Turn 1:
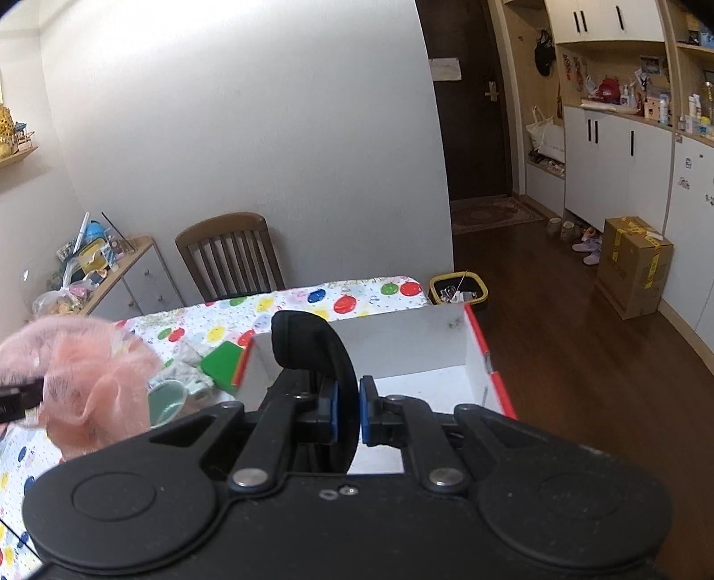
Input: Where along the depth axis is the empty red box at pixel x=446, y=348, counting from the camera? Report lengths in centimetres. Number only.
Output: 40.5
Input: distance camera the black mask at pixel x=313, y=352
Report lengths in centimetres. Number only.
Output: 13.7
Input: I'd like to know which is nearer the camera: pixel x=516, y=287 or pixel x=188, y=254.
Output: pixel x=188, y=254
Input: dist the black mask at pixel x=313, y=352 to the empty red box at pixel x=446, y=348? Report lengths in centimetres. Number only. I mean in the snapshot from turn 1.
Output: 30.3
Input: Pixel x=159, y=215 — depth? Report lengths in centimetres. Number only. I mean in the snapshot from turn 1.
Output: 120.0
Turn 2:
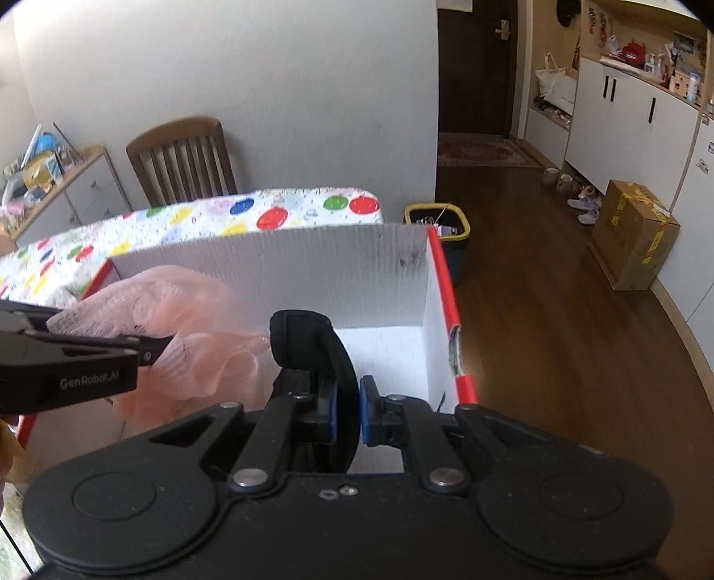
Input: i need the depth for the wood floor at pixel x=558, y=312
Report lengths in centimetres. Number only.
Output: 115.4
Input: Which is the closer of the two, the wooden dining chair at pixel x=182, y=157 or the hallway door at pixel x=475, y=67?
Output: wooden dining chair
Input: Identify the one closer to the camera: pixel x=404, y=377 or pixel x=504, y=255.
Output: pixel x=404, y=377
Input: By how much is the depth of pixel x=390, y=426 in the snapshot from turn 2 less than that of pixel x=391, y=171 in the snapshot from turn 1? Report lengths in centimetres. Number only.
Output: 107.1
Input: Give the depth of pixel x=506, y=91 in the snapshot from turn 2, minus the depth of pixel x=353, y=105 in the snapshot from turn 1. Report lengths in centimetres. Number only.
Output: 105.1
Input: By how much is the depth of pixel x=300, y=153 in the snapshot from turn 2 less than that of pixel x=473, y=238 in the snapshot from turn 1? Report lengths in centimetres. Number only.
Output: 115.3
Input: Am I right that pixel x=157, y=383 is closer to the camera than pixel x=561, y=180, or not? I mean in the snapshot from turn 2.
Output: yep
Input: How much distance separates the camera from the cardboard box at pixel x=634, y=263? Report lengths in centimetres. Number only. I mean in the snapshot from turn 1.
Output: 110.4
